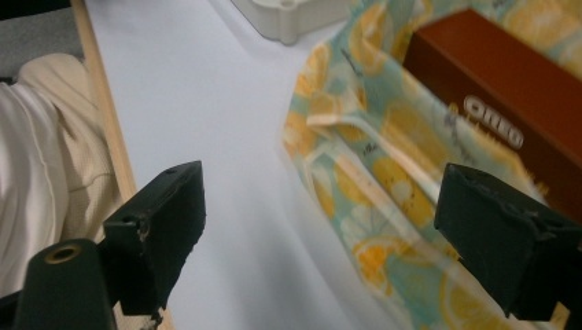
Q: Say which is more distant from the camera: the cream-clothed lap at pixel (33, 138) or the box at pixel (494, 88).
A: the cream-clothed lap
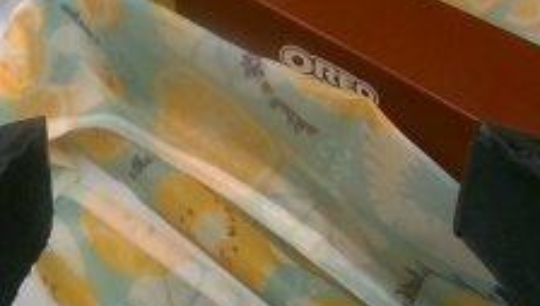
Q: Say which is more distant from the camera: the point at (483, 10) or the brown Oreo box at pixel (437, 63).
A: the point at (483, 10)
